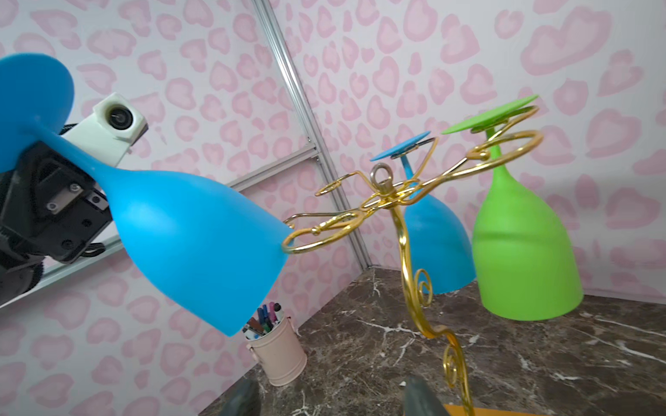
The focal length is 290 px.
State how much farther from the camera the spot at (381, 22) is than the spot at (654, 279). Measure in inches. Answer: 7.2
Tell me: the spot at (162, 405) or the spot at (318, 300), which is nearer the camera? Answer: spot at (162, 405)
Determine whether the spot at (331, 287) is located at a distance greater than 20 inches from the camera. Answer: Yes.
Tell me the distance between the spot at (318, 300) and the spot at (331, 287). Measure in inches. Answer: 2.3
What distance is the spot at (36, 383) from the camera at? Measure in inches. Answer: 20.7
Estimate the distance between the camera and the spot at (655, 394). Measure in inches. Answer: 12.3
